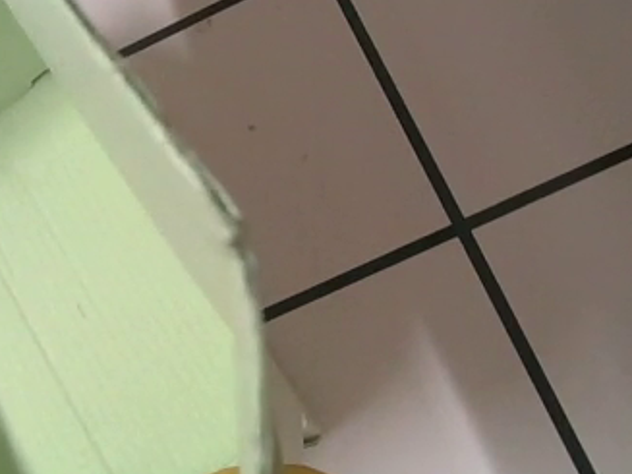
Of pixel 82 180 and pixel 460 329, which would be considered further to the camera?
pixel 82 180

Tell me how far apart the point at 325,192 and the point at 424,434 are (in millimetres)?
74

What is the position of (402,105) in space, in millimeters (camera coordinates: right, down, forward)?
(26, -40, 233)

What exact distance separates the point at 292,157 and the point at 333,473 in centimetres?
9.3

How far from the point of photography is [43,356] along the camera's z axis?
0.23 meters

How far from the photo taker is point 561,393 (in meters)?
0.21

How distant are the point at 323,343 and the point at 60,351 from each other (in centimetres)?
8.0

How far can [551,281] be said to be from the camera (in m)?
0.22

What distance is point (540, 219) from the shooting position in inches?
8.70

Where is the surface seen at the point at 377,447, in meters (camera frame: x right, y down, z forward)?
(0.017, 0.058, 0.212)

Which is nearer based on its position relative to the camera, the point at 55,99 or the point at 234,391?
the point at 234,391

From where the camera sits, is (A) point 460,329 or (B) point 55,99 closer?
(A) point 460,329

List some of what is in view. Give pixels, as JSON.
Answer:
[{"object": "thin card", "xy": [246, 414]}]

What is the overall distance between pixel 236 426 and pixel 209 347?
24mm

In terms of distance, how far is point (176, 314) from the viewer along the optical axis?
0.744ft

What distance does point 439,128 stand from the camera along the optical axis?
0.755ft

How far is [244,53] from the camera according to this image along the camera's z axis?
9.59 inches

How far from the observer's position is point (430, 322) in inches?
8.58
